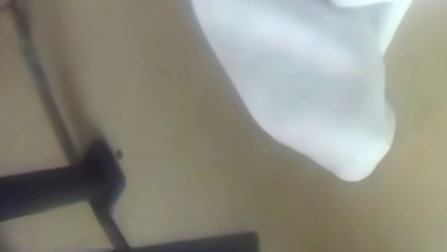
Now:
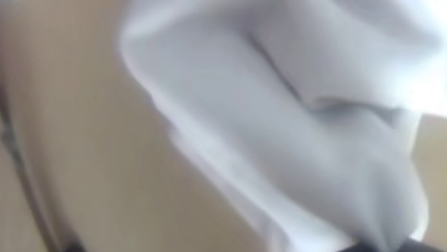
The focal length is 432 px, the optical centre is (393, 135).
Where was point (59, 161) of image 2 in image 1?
[84, 64]
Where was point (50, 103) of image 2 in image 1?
[77, 13]
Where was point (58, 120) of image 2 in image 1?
[85, 27]
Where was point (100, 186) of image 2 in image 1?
[129, 79]
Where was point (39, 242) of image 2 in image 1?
[55, 150]
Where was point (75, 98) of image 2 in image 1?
[106, 3]
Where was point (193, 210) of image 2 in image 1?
[226, 86]
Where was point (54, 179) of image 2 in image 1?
[77, 83]
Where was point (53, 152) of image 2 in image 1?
[78, 57]
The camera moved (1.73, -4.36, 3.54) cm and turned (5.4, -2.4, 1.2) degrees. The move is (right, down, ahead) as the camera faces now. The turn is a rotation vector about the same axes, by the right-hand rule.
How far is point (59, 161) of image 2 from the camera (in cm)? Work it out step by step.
Same point in image 1: (84, 64)
Lens distortion: too large to triangulate
Estimated depth ≈ 24.9 cm
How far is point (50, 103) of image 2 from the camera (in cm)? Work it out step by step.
Same point in image 1: (77, 13)
Lens distortion: too large to triangulate
Estimated depth ≈ 25.5 cm
